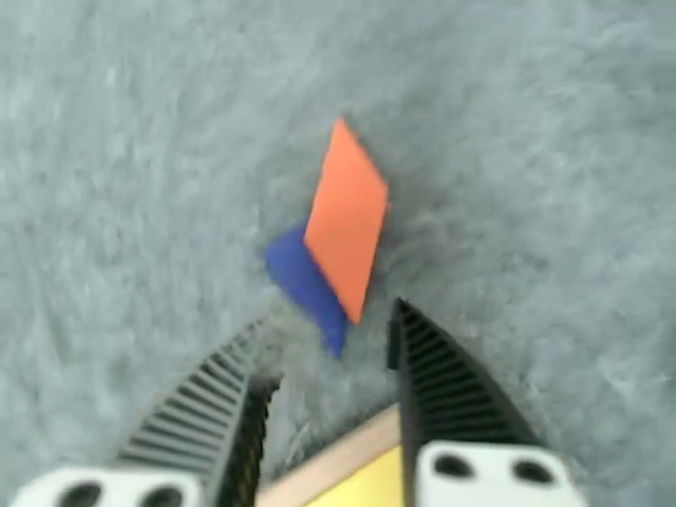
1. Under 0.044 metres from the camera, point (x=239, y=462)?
No.
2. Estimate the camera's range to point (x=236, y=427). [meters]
0.085
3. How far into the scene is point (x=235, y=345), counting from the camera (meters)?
0.105
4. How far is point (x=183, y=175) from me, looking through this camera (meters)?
0.185
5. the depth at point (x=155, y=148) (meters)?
0.186
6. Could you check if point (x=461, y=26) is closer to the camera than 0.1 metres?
No.
